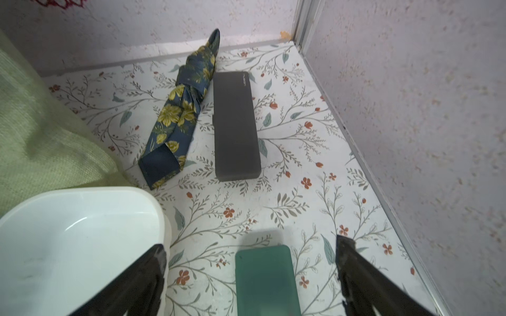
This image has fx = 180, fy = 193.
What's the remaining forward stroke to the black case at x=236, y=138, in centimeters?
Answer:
20.1
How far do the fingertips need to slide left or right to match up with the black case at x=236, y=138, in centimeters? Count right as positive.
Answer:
-2.5
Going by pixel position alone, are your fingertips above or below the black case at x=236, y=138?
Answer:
below
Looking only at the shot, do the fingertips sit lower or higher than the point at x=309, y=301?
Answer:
higher
